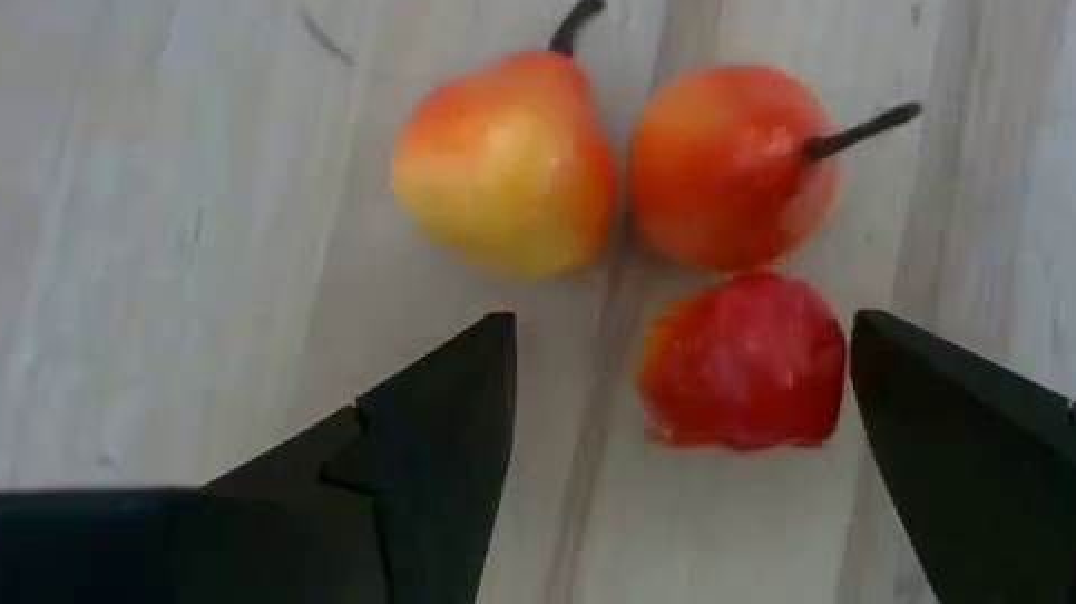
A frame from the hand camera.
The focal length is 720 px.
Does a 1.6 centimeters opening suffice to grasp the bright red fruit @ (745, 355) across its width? nope
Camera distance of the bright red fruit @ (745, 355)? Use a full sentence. The scene depth at the bright red fruit @ (745, 355) is 9.4 centimeters.
